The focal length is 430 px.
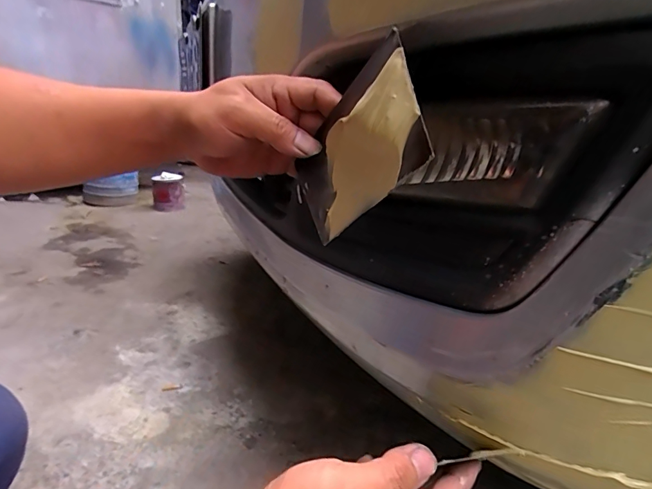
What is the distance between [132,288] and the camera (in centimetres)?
134.0

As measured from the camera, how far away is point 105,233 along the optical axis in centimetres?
180.6

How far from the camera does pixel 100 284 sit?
4.386 ft

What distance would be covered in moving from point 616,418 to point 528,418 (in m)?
0.04

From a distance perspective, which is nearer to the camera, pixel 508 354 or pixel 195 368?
pixel 508 354

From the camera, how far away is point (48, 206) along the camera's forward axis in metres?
2.14

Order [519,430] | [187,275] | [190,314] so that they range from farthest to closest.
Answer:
[187,275], [190,314], [519,430]

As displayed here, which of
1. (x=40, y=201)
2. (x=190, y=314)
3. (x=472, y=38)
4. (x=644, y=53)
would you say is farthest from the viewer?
(x=40, y=201)

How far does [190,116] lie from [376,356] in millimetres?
227

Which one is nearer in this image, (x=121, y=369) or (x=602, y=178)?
(x=602, y=178)

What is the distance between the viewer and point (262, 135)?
0.963 feet

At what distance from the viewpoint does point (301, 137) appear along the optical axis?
30.6 centimetres

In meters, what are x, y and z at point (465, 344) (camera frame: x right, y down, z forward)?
(0.089, 0.064, 0.273)

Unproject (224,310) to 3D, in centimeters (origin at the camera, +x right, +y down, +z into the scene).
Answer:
(-28.8, 18.7, 121.6)

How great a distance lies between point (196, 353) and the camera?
3.246ft

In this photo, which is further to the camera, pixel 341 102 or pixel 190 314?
pixel 190 314

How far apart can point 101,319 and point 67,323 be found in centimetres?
8.0

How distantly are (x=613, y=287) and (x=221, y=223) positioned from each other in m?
2.05

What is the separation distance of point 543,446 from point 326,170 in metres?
0.23

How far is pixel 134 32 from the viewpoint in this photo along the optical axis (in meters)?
2.20

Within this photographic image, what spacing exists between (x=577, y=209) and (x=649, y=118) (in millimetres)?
49

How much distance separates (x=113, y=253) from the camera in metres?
1.61

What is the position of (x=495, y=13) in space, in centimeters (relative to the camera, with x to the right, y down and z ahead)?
(8.2, -11.2, 20.8)
